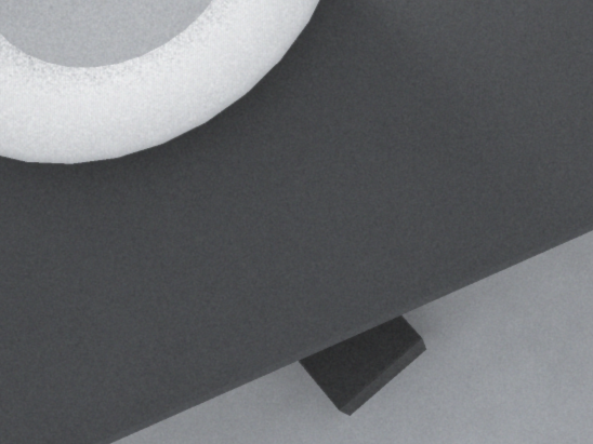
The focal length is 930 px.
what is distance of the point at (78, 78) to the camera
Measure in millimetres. 326 millimeters
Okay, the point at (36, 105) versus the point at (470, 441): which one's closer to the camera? the point at (36, 105)
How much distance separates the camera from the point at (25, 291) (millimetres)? 315 millimeters
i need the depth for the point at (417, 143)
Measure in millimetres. 303 millimeters
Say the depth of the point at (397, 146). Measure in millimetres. 304 millimeters
